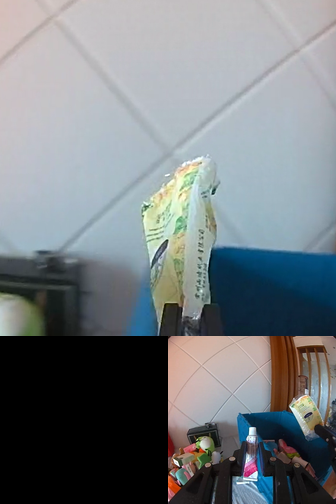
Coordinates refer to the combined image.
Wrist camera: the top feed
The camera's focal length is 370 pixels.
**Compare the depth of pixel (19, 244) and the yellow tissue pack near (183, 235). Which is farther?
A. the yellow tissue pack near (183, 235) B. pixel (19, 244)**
B

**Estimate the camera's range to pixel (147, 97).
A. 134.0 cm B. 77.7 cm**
B

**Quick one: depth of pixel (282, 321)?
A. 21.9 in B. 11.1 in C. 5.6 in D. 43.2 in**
A

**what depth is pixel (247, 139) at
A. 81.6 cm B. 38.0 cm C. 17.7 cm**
A

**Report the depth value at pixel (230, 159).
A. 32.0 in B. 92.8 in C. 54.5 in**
A

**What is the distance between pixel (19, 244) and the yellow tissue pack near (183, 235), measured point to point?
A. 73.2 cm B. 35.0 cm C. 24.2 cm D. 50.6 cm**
A

